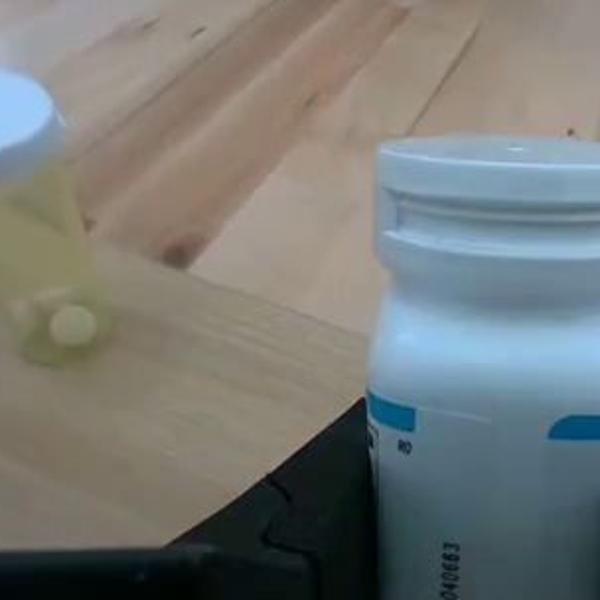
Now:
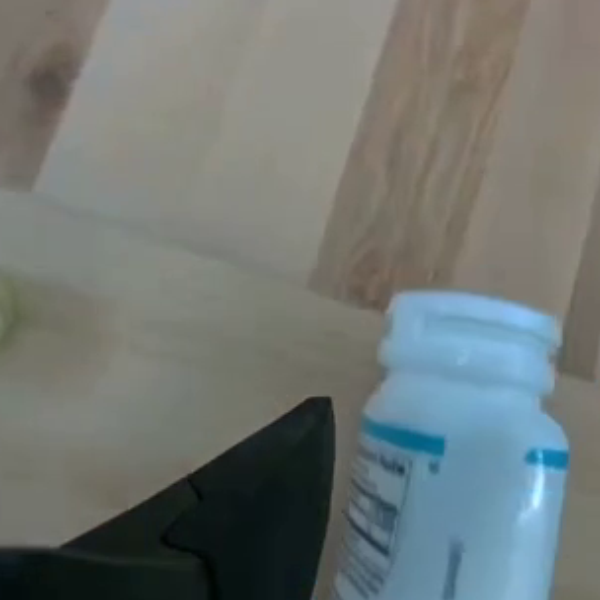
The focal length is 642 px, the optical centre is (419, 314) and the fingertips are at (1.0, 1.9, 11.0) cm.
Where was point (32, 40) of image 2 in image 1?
[174, 230]
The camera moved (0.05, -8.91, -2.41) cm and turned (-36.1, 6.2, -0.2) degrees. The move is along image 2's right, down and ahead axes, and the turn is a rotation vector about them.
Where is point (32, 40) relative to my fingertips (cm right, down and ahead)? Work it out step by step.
Same point in image 1: (174, 230)
Lens distortion: small
Without the rotation = (174, 230) rotated by (36.1, -6.2, 0.2) degrees = (-25, -324)
Parallax in y = -324 − 40 = -364 px
Pixels from centre = -324 − 314 = -638 px
Depth = (focal length × move down − pixels from centre × move ahead) ÷ parallax = (642 × (-8.91) − (-638) × (-2.41)) ÷ (-364) = (-5720.22 − 1537.58) ÷ (-364) = -7257.8 ÷ (-364) = 19.9 cm
Right of the camera ≈ -12.2 cm
Down from the camera ≈ -8.6 cm
Offset = (right, down, depth) − fingertips = (-12.2, -8.6, 19.9) − (1.0, 1.9, 11.0) = (-13.2, -10.5, 8.9) cm
Between the fingers? no
